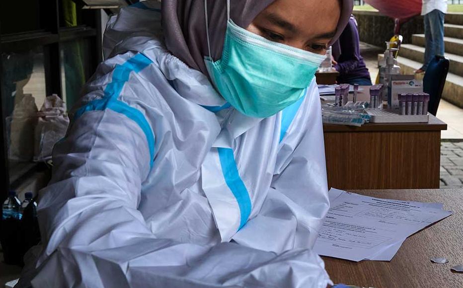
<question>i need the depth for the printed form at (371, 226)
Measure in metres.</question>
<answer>1.825</answer>
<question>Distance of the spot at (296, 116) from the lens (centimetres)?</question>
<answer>166.2</answer>
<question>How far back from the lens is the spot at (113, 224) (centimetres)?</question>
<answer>122.4</answer>
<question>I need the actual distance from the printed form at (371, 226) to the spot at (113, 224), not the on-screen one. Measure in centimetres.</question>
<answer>72.7</answer>
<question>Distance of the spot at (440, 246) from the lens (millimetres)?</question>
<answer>1735</answer>
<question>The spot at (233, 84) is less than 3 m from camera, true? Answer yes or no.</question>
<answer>yes</answer>
